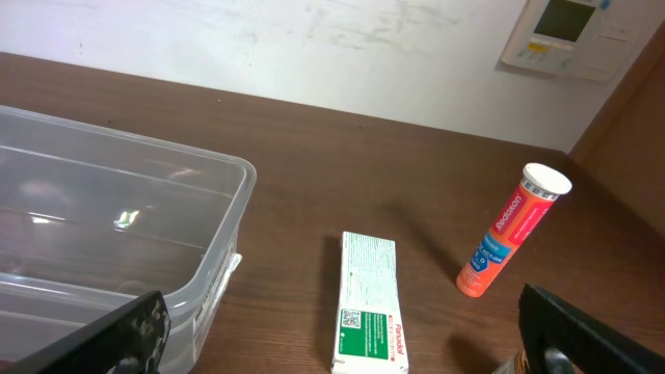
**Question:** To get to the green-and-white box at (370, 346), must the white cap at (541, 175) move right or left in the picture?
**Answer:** left

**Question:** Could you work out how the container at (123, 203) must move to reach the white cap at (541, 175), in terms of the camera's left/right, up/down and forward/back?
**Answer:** 0.328 m right; 0.022 m up; 0.022 m back

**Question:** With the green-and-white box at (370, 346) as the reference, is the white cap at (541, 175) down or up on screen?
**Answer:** up

